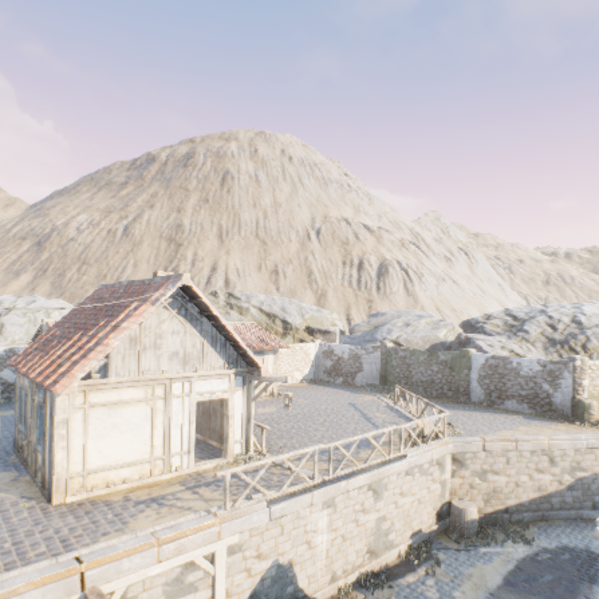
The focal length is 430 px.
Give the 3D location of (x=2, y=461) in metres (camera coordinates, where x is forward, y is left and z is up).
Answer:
(14.37, 9.64, -5.32)

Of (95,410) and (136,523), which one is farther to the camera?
(95,410)

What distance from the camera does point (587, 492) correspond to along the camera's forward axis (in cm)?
1706

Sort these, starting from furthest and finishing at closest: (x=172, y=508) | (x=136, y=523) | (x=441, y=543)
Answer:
(x=441, y=543) > (x=172, y=508) > (x=136, y=523)

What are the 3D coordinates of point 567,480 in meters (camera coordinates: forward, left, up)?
(17.01, -11.28, -7.62)

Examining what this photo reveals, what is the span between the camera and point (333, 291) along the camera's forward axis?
59.4m

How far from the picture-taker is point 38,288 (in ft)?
199

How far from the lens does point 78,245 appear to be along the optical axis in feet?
223

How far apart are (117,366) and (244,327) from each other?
53.3 feet

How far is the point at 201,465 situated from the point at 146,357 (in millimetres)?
3965

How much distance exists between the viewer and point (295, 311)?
37329 mm

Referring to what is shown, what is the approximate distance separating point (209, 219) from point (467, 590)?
66.4m

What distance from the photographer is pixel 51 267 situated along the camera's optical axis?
2550 inches

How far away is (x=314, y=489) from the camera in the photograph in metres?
12.0

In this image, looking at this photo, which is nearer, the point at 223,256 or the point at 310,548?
the point at 310,548

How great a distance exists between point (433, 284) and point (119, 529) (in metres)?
60.1

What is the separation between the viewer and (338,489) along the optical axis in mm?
12391

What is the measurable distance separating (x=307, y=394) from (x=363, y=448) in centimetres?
1156

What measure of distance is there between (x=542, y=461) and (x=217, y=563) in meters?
14.0

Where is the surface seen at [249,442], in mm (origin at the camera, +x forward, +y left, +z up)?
(14620, 1666, -4948)

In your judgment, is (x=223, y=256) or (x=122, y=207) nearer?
(x=223, y=256)

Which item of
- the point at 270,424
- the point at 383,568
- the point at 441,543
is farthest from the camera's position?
the point at 270,424

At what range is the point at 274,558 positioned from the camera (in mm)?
10987
